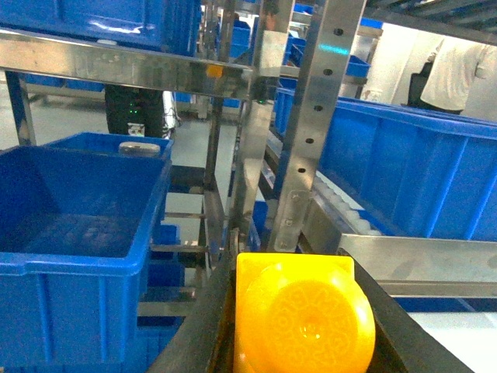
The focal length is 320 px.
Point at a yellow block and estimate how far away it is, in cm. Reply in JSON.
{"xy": [306, 320], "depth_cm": 6.5}
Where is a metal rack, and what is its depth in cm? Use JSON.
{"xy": [321, 232], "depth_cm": 49.8}
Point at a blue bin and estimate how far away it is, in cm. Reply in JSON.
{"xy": [80, 210], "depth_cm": 79.1}
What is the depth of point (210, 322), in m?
0.062
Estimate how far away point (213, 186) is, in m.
1.030
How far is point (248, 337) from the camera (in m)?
0.068
